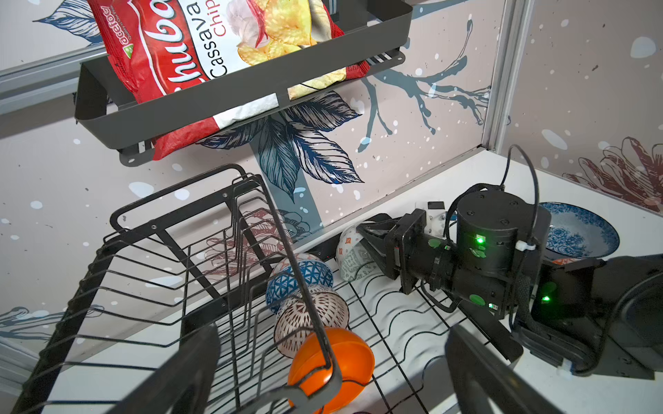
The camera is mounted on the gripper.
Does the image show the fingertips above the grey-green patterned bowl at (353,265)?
No.
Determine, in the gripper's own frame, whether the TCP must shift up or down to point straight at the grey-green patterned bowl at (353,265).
The gripper should go down.
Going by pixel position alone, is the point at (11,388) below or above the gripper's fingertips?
The point at (11,388) appears below the gripper's fingertips in the 2D image.
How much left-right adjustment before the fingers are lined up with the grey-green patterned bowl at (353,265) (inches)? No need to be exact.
2 inches to the right or so.
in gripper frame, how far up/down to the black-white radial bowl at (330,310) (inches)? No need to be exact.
Shift 8 inches down.
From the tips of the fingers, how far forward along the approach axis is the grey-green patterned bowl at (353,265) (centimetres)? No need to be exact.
The grey-green patterned bowl at (353,265): 29 centimetres.
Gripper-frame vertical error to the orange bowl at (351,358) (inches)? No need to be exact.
Shift 9 inches down.
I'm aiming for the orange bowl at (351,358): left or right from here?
My answer: right.
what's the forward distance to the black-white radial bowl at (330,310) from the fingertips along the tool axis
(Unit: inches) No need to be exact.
Looks like 7 inches.
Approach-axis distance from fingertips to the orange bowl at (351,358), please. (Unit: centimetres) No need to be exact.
12 centimetres or so.
